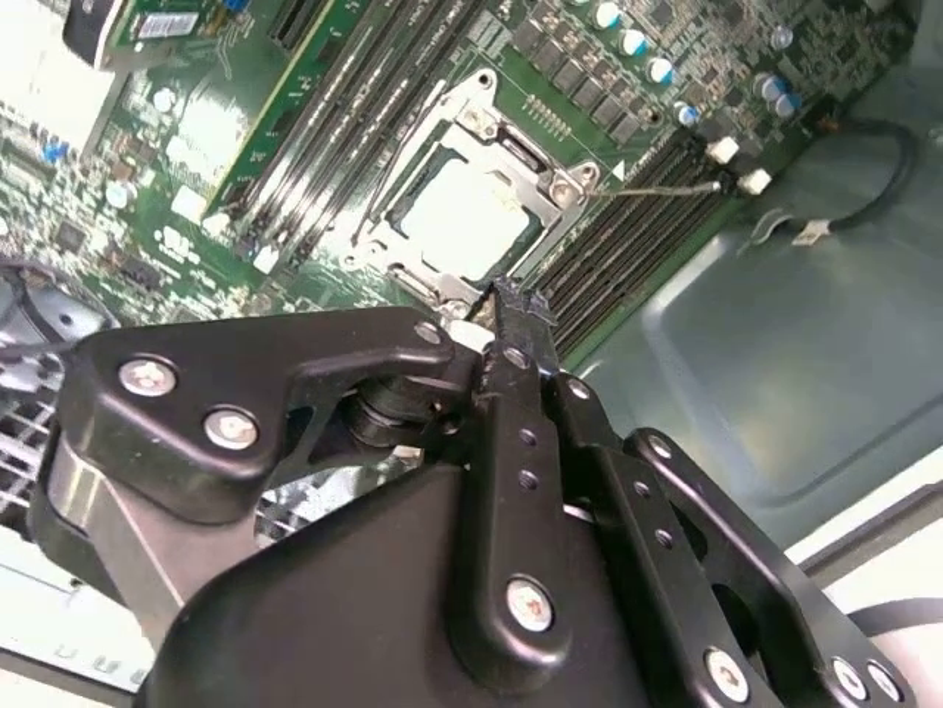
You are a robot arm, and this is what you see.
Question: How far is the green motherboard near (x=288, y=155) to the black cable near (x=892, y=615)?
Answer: 34.4 cm

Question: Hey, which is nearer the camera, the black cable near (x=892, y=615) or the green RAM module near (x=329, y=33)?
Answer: The green RAM module

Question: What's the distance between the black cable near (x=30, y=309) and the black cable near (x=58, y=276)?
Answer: 2.2 cm

